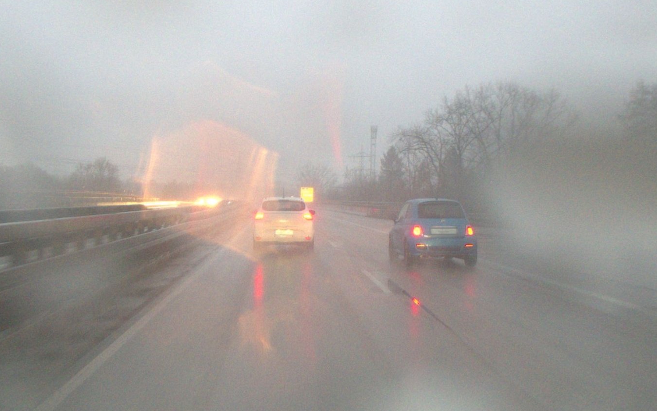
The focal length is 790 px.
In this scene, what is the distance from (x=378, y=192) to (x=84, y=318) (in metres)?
8.12

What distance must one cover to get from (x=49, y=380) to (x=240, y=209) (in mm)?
14340

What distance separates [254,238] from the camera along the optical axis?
20.9 metres

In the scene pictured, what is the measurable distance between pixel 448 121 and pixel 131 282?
24.5ft

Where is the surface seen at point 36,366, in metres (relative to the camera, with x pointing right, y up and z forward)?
(-2.64, -1.38, 7.08)

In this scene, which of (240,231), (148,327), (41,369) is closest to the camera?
(41,369)

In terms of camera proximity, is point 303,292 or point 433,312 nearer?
point 433,312

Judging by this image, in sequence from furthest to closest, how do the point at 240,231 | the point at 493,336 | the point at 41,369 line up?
the point at 240,231, the point at 493,336, the point at 41,369

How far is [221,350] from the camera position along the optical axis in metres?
8.08

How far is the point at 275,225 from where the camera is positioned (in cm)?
2089

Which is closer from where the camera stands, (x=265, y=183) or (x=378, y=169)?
(x=378, y=169)

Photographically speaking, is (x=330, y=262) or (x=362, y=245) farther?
(x=330, y=262)

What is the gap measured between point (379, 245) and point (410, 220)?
0.84 meters

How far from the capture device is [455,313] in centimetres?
1665

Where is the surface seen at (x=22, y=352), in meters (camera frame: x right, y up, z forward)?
(-3.02, -1.38, 7.72)

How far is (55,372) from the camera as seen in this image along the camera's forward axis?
693 centimetres

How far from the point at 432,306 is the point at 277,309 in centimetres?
548

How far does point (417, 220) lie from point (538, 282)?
9.16 ft

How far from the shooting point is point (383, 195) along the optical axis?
1683 cm

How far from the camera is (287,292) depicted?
68.5 feet

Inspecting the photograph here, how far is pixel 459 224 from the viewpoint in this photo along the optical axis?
16.8 metres

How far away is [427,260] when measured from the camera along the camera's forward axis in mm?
16707

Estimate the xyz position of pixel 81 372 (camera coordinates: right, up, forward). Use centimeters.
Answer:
(-216, -139, 686)
